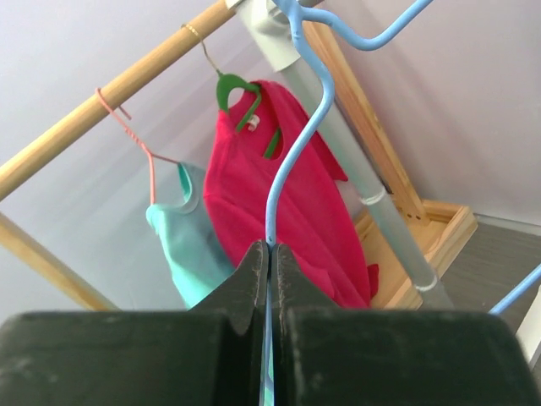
| the surface at (183, 306) farther than the surface at (322, 284) by | 235 mm |
| the surface at (297, 204) depth | 552 mm |
| closer: the surface at (402, 35) or the surface at (368, 59) | The surface at (402, 35) |
| the surface at (390, 60) observed depth | 610 mm |
